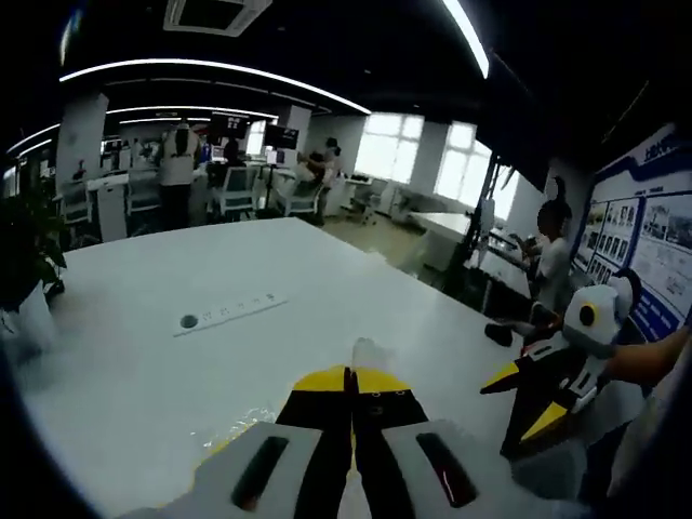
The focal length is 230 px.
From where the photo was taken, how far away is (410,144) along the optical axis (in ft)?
15.352

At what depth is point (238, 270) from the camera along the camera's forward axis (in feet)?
1.986

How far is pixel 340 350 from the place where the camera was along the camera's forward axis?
1.404ft

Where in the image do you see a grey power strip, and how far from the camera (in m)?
[230,311], 0.448 m

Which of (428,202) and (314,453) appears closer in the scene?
(314,453)

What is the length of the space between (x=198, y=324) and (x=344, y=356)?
307 millimetres

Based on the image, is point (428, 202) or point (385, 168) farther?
point (385, 168)

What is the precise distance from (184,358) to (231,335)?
0.113m

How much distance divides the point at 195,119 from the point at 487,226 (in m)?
6.885

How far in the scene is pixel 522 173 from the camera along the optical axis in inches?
26.22

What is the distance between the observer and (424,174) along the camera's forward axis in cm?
463.6

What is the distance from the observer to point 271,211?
3.585 metres

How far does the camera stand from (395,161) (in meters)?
5.002

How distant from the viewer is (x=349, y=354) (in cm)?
42.5

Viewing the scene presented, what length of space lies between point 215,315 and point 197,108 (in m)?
6.669

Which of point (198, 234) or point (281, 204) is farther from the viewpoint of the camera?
point (281, 204)

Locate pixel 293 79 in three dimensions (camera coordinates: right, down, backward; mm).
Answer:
(-1066, -3382, -3211)

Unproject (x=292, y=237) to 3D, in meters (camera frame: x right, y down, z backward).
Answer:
(-0.242, -0.094, -0.934)
